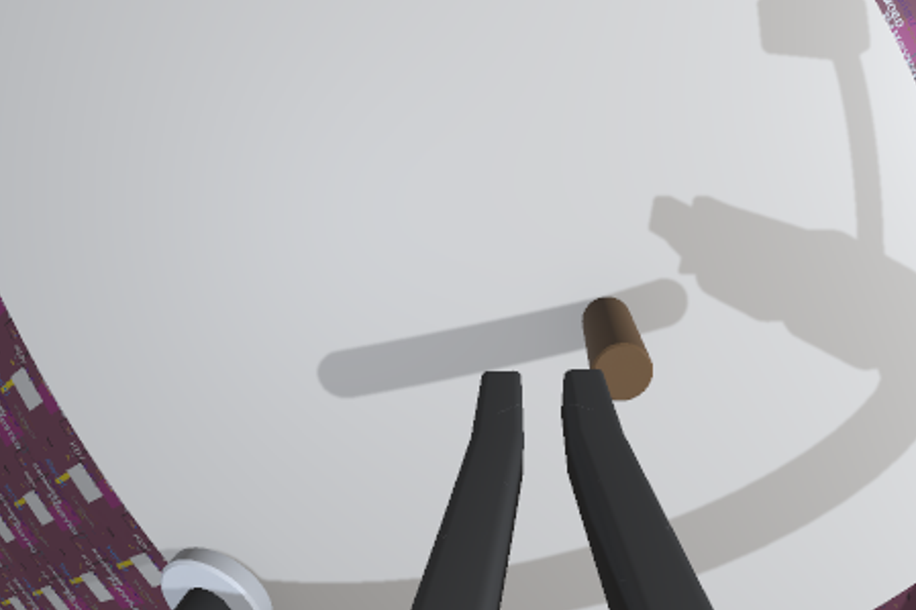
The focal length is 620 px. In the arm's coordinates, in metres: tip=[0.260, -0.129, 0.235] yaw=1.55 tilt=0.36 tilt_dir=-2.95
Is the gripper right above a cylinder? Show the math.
Cylinder: pixel (617, 347)
Going straight down, the gripper lands at: (546, 259)
Error right in the image ≈ 0.030 m
Error up in the image ≈ -0.021 m
Image right, in the arm's axes = (cos(yaw), sin(yaw)) = (cos(1.55), sin(1.55)) = (0.021, 1.000)
Image up, in the arm's axes = (-sin(yaw), cos(yaw)) = (-1.000, 0.021)
Move = error right × image right + error up × image up = 0.030 × (0.021, 1.000) + (-0.021) × (-1.000, 0.021) = (0.022, 0.030) m
Target = tip + move = (0.260, -0.129) + (0.022, 0.030) = (0.282, -0.099) m
Length of the move = √(0.022² + 0.030²) = 0.037 m
Lined up (within 0.02 m)? 0.037 ≥ 0.02, so no
